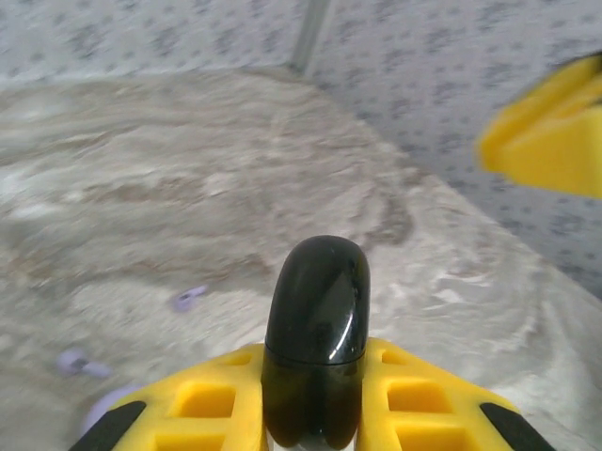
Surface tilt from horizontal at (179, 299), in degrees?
roughly 0°

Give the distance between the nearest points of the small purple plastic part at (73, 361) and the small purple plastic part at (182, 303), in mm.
roughly 64 mm

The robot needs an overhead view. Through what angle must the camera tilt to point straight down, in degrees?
roughly 49°

